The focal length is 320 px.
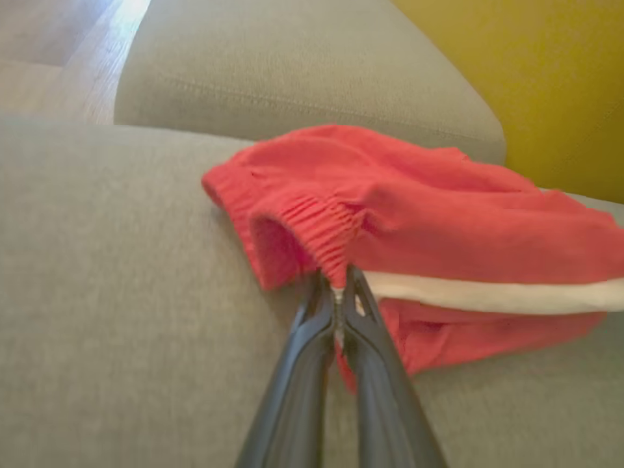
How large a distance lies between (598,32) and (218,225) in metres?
0.556

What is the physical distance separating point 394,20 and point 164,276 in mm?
805

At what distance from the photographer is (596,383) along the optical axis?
0.154 m

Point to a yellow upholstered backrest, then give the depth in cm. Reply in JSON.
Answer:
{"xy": [604, 85], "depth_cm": 39.6}

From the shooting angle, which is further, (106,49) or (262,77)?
(106,49)

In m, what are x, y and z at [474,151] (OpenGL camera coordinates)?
(0.258, 0.131, -0.489)

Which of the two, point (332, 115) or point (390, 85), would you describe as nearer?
point (332, 115)

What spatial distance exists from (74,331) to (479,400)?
16.9 centimetres

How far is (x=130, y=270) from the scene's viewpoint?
0.468ft

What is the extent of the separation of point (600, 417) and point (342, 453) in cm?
14.0

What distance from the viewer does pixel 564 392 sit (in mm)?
145

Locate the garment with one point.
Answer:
(441, 214)

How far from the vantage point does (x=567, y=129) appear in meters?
0.444

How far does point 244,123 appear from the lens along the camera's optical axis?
36.5 cm

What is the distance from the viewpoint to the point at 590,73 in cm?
40.4

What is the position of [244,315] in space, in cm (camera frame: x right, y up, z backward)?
(-2.9, -3.6, -13.9)

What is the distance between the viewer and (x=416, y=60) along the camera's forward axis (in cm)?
55.7

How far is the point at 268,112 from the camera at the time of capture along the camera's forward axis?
37.0 centimetres

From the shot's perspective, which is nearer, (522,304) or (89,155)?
(522,304)
